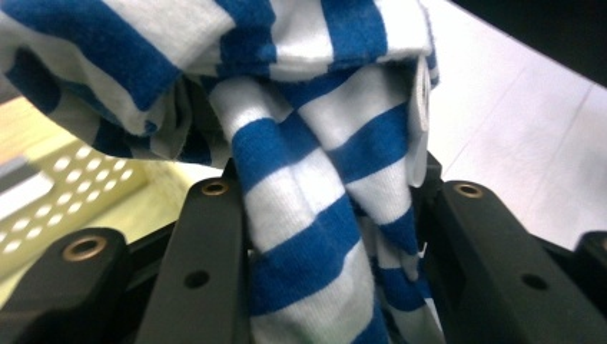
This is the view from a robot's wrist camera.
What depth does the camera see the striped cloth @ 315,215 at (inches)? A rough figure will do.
Estimated at 3in.
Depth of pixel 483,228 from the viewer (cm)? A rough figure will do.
I'd estimate 7cm.
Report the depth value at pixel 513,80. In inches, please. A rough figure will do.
Roughly 18in.
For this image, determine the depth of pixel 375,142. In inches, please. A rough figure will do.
I'd say 3in.
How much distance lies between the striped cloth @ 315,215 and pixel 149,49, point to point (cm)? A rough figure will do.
Close to 5cm.
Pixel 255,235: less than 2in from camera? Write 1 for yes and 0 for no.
0
